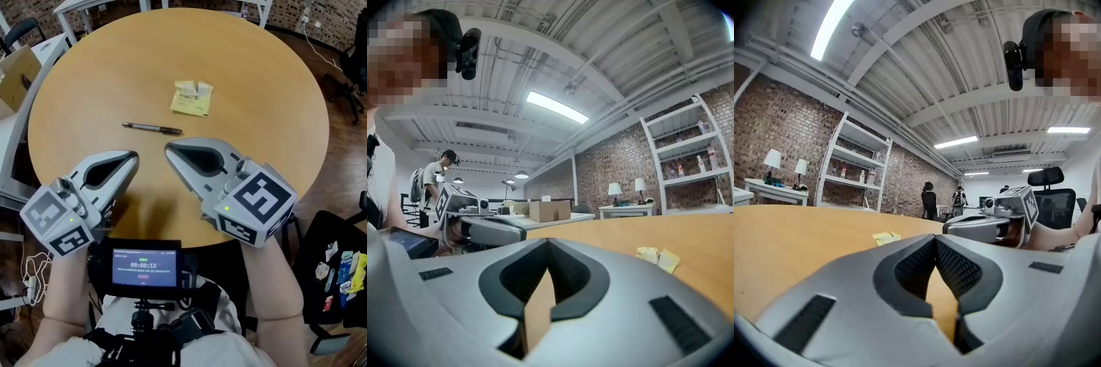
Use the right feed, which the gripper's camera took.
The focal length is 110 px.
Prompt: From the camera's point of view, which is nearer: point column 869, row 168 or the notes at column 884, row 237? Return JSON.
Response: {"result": "notes at column 884, row 237"}

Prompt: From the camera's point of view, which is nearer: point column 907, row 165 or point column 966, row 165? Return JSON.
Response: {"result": "point column 907, row 165"}

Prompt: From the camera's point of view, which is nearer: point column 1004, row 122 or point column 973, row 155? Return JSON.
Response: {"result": "point column 1004, row 122"}

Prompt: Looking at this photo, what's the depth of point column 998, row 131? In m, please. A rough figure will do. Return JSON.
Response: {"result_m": 2.4}

